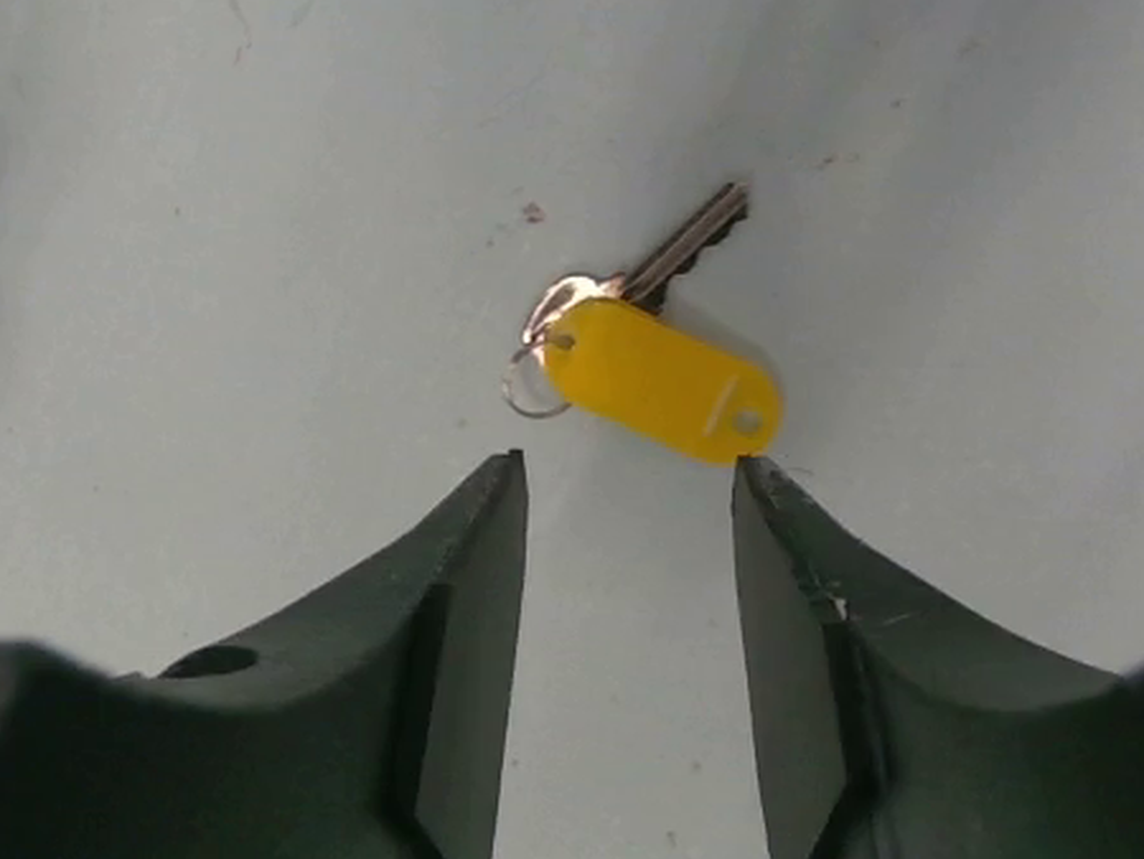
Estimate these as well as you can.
Input: What gripper opening do I need for the yellow key seen at (616, 362), in cm?
Output: Approximately 2.2 centimeters
Input: length the yellow key seen at (616, 362) please
Measure in cm.
Output: Approximately 4.9 centimeters
Input: Tell me the distance from the camera to the yellow key seen at (616, 362). Measure in cm.
Output: Approximately 19.4 centimeters
